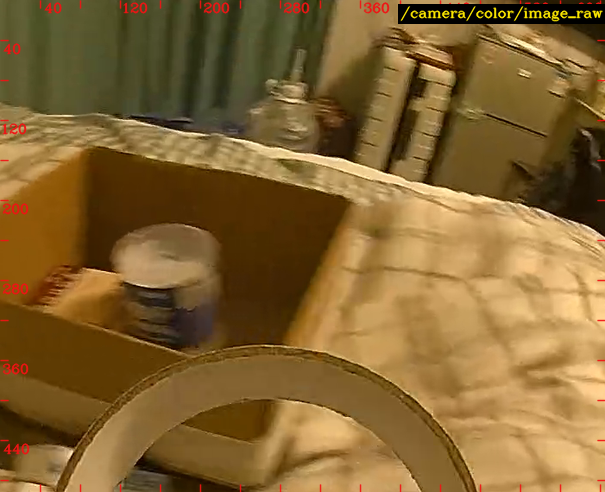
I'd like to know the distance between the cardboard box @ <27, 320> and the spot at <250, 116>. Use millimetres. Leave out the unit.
1702

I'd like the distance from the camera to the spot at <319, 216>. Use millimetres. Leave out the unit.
372

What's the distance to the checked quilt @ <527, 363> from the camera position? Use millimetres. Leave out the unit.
329

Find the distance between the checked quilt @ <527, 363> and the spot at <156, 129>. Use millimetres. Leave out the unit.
514

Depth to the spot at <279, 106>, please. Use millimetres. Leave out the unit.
1835

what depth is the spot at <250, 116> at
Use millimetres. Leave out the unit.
1859

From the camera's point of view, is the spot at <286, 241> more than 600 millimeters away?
nope

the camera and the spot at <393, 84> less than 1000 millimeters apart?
nope

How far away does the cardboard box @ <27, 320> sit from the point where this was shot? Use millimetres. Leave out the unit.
232

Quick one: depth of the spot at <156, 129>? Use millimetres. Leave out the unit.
651

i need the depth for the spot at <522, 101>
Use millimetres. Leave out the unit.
1950

